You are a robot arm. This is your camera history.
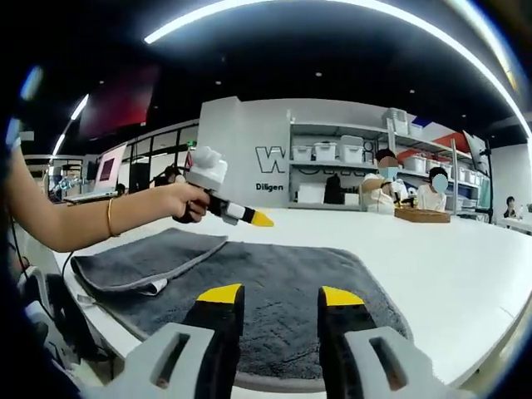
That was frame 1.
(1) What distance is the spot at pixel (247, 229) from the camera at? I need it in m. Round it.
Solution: 0.6 m
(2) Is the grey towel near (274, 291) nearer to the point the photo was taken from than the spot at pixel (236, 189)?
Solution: yes
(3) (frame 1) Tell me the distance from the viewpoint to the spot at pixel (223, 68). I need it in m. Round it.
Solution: 1.9 m
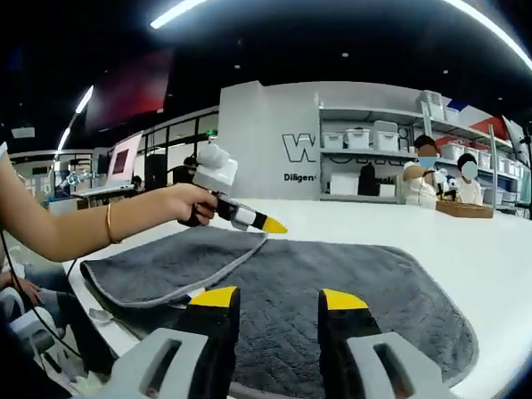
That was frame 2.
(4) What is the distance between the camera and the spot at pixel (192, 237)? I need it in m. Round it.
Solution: 0.4 m
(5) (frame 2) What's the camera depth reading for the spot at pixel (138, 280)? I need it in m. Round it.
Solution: 0.2 m
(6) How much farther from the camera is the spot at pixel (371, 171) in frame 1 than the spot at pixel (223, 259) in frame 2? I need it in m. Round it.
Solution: 2.2 m
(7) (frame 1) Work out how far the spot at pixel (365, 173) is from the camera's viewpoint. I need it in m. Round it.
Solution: 2.7 m
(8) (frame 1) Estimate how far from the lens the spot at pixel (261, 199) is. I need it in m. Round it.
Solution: 3.0 m
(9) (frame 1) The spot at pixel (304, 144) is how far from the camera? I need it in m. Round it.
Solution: 2.7 m
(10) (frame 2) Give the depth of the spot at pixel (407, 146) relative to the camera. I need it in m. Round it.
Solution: 2.3 m
